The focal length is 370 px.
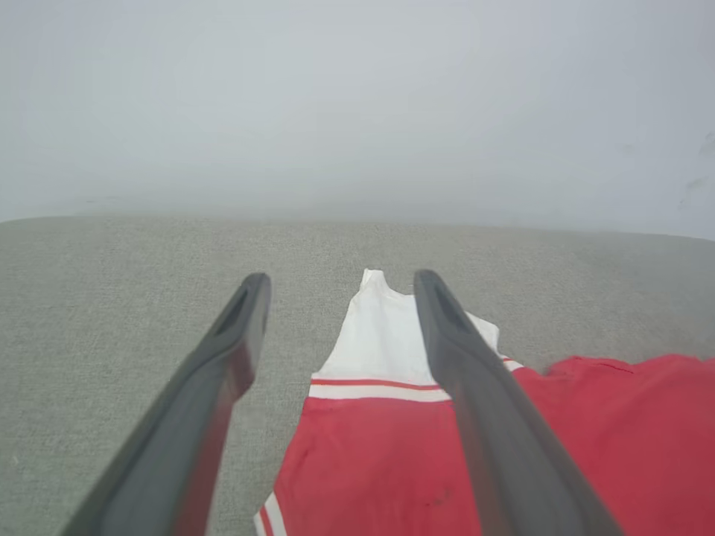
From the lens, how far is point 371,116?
1.754 feet

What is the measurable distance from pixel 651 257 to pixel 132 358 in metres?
0.590

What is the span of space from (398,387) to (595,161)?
0.599 meters

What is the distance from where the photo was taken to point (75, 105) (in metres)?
0.483

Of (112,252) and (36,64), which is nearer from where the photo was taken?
(112,252)

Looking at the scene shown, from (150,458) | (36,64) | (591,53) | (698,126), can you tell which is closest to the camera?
(150,458)

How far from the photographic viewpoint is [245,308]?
8.9 cm

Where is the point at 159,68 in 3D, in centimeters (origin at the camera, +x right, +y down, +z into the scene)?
(-25.9, -26.2, 46.4)

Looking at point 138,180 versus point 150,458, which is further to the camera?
point 138,180

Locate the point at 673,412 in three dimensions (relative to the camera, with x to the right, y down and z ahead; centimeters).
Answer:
(24.9, 11.5, 28.1)

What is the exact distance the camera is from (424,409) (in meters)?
0.256

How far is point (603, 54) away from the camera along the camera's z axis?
0.510 meters

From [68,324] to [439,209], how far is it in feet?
1.809

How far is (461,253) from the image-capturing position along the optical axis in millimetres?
424

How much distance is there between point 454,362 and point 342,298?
268 mm

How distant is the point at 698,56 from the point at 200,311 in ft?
2.563

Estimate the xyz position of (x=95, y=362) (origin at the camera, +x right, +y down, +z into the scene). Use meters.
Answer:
(-0.192, 0.070, 0.266)

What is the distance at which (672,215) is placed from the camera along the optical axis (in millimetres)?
737

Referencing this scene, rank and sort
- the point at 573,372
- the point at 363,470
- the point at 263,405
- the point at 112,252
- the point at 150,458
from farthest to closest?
the point at 112,252 > the point at 573,372 > the point at 263,405 > the point at 363,470 > the point at 150,458

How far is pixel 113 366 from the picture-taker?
0.265 metres

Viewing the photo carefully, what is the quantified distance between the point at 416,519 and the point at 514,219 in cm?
59.8

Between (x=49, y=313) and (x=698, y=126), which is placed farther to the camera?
(x=698, y=126)

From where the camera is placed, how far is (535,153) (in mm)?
607
